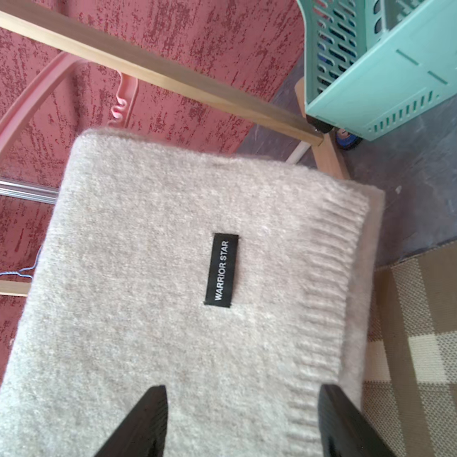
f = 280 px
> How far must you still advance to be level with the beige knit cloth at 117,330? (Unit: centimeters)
8.4 centimeters
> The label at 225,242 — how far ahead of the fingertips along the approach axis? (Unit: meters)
0.120 meters
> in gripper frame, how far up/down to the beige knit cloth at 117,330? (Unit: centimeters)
down by 4.8 centimeters
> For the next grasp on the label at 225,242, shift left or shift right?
left
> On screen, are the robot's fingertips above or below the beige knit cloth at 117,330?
below
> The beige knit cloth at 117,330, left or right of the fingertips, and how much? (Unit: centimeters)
left by 8.4 centimeters
